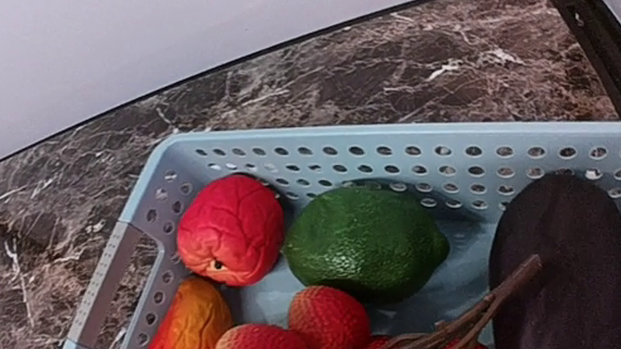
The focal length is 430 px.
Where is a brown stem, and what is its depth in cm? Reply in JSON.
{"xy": [441, 337], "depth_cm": 14.1}
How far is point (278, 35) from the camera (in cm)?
44.6
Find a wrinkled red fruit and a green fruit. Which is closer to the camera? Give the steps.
Wrinkled red fruit: pixel (230, 227), depth ≈ 23.9 cm
Green fruit: pixel (365, 240), depth ≈ 19.9 cm
Compare the depths: 19.9 < 23.9
Closer: green fruit
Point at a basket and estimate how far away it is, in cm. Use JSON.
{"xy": [365, 150], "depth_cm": 21.2}
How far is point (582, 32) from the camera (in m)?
0.263
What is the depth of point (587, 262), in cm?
12.9
